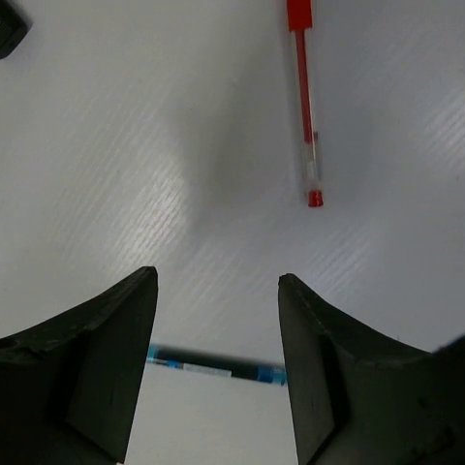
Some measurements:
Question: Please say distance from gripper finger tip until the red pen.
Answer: about 11.8 centimeters

